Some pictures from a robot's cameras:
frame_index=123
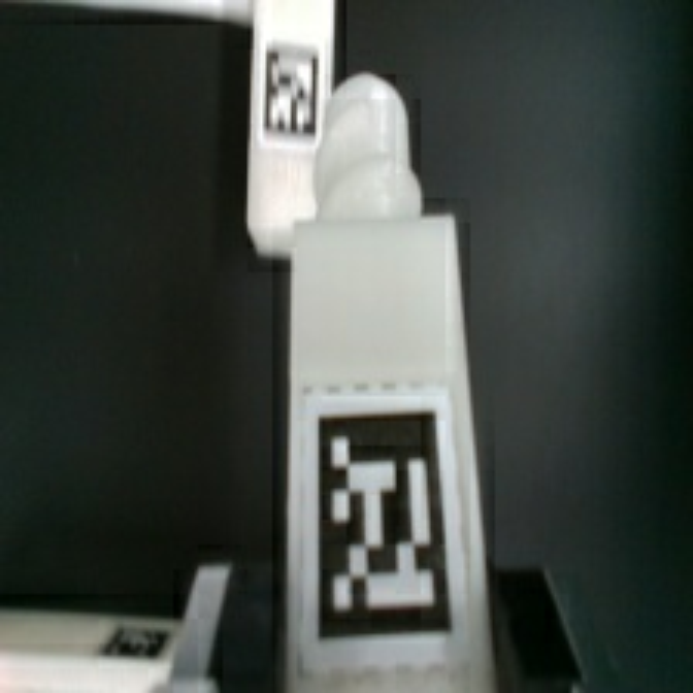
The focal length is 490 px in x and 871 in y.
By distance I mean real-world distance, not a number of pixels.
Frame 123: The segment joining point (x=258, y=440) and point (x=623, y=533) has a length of 16 centimetres.
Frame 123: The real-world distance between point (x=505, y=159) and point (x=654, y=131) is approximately 7 centimetres.
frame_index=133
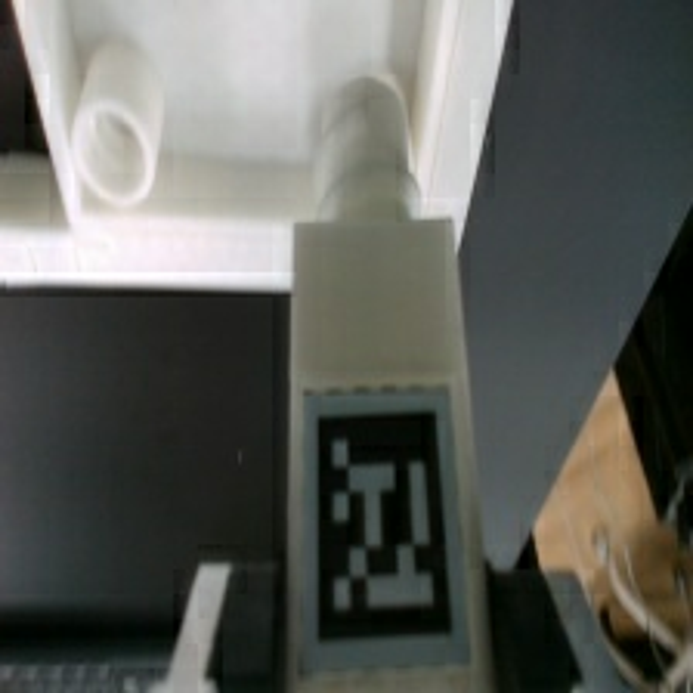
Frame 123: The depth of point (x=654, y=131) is 23 centimetres.
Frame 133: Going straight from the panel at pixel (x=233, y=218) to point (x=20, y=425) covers 20 centimetres.
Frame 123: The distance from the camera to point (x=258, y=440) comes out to 20 centimetres.
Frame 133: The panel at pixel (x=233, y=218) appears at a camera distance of 23 centimetres.
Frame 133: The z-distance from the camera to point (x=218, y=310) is 29 centimetres.
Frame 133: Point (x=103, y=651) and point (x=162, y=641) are 5 centimetres apart.
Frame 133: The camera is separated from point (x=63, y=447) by 34 centimetres.
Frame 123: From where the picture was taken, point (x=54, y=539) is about 20 centimetres away.
